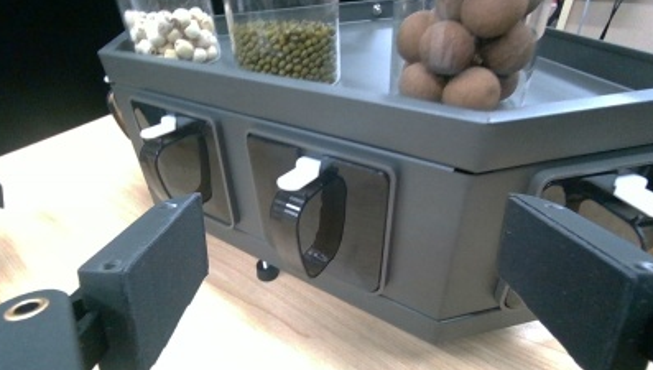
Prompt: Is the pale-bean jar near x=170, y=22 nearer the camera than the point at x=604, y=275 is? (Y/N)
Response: N

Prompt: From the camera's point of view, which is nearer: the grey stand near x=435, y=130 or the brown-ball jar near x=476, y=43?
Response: Checking the grey stand near x=435, y=130 against the brown-ball jar near x=476, y=43, the one with less depth is the grey stand.

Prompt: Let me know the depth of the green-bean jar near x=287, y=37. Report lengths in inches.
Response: The green-bean jar near x=287, y=37 sits 7.5 in from the camera.

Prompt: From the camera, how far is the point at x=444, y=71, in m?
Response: The z-distance from the camera to the point at x=444, y=71 is 0.150 m.

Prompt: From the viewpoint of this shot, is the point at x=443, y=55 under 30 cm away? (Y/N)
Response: Y

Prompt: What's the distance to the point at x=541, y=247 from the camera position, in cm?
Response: From the lens, the point at x=541, y=247 is about 8.0 cm away.

